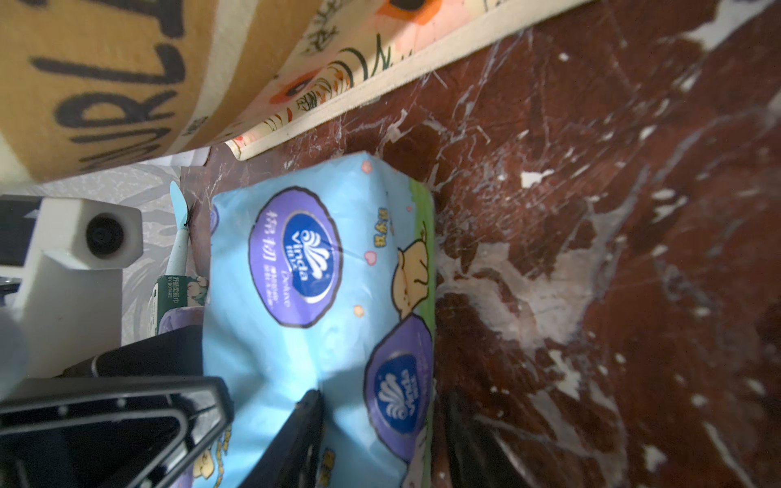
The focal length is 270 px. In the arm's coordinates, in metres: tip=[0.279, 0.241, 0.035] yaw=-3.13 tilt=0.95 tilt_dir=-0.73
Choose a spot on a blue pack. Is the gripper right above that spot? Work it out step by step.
Blue pack: at (318, 316)
Where the gripper would land: (382, 402)
Gap right in the picture ≈ -0.008 m
Gap up in the picture ≈ 0.028 m
Picture right, in the arm's axes = (cos(yaw), sin(yaw)) = (cos(-3.13), sin(-3.13)) = (-1.000, -0.012)
Picture up, in the arm's axes = (-sin(yaw), cos(yaw)) = (0.012, -1.000)
Move = gap right * picture right + gap up * picture up = -0.008 * (-1.000, -0.012) + 0.028 * (0.012, -1.000) = (0.008, -0.028) m
Goal = tip + move = (0.279, 0.241) + (0.008, -0.028) = (0.287, 0.213) m
Length of the move = sqrt(0.008^2 + (-0.028)^2) = 0.029 m
Lined up (within 0.02 m)? 0.029 >= 0.02, so no
